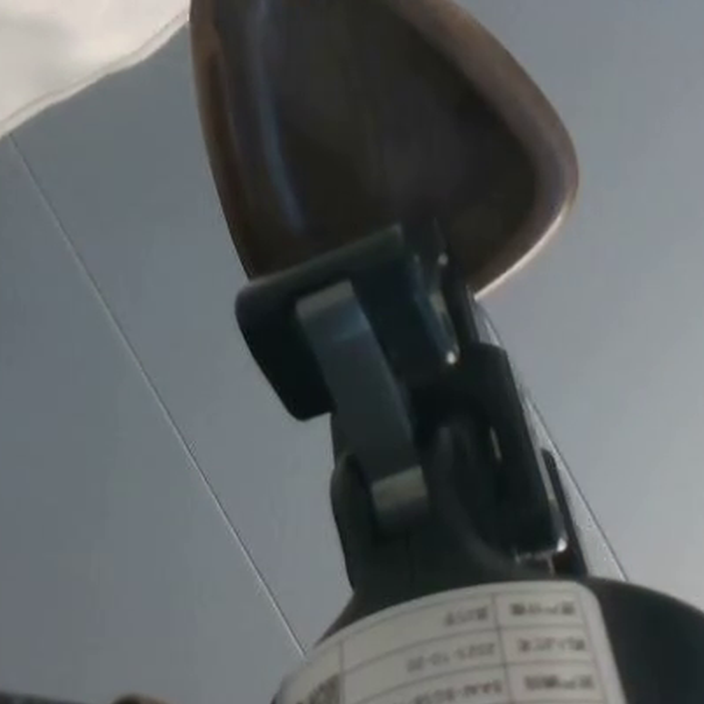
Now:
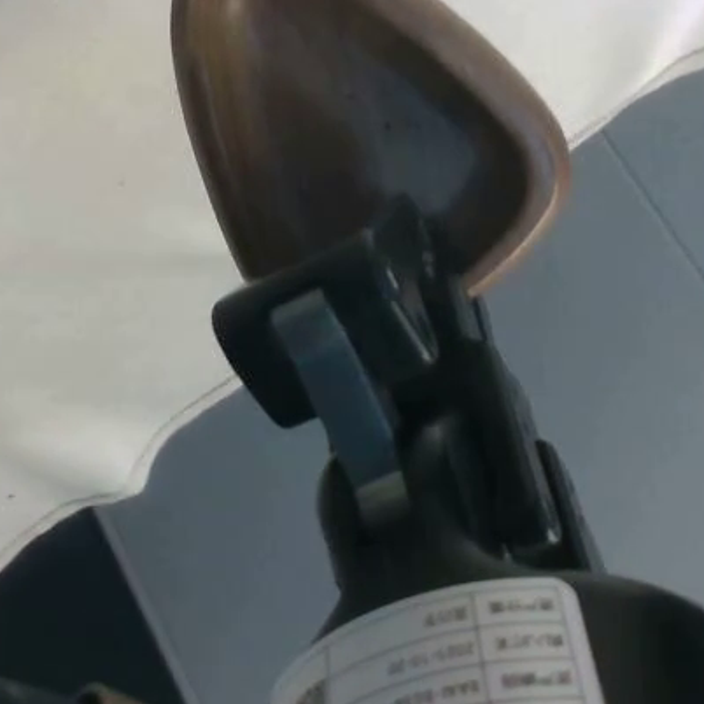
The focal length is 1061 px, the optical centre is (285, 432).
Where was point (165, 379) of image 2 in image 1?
out of view
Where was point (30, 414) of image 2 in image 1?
out of view
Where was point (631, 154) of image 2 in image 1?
out of view
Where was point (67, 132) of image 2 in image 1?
out of view
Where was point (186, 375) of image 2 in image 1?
out of view
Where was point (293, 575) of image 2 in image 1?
out of view
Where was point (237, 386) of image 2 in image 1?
out of view
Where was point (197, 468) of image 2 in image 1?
out of view
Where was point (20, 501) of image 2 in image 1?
out of view
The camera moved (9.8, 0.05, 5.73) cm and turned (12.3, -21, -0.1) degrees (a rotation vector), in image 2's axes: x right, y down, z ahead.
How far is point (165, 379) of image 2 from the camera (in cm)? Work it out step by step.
Match in image 1: out of view, so can't triangulate
Depth by eye ≈ 59.0 cm
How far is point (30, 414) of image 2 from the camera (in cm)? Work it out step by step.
Match in image 1: out of view, so can't triangulate
Depth by eye ≈ 54.5 cm
